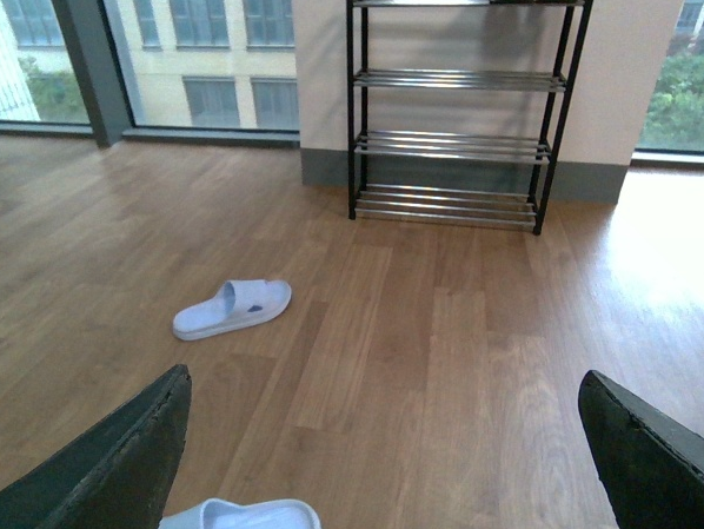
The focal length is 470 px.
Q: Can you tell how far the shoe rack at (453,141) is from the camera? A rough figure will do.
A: Around 1.3 m
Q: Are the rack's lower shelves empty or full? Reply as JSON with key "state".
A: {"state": "empty"}
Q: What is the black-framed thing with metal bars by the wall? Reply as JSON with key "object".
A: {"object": "rack"}
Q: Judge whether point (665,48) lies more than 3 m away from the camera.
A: No
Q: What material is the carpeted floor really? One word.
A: Wood
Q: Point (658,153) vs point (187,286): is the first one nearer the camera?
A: No
